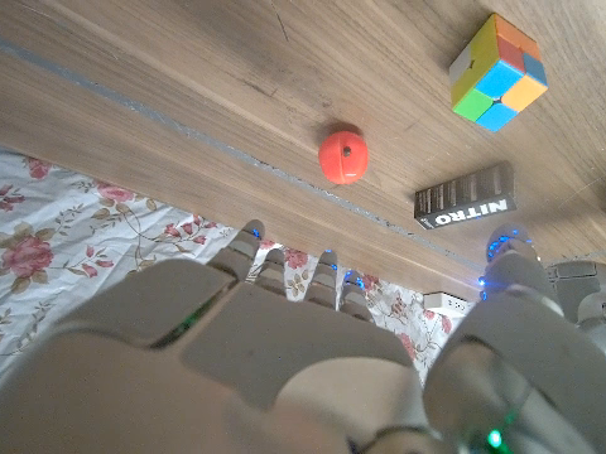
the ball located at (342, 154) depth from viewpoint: 31.3 cm
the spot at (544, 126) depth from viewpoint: 26.7 cm
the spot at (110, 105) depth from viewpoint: 38.9 cm
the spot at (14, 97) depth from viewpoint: 41.6 cm
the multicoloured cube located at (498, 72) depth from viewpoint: 18.7 cm
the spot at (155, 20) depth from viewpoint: 27.8 cm
